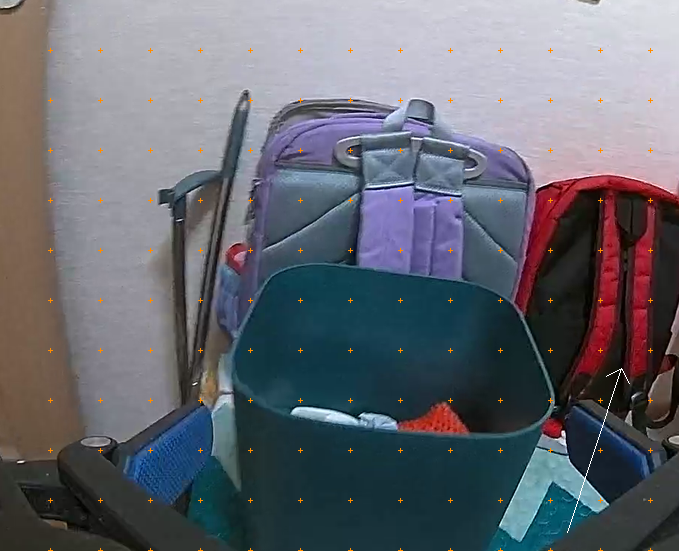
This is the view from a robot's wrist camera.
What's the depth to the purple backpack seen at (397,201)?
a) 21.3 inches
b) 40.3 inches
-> a
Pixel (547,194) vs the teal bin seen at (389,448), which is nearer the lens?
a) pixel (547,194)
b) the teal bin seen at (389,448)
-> b
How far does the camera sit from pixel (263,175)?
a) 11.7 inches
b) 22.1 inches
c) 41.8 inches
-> b
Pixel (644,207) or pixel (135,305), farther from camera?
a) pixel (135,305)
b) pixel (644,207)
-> a
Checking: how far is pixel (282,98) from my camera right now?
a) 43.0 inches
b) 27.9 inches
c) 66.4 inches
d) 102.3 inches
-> b
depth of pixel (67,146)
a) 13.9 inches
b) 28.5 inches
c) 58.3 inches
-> b
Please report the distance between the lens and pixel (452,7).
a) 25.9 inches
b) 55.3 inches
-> a
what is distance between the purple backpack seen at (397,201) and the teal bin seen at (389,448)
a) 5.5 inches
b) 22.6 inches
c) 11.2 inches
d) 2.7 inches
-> c
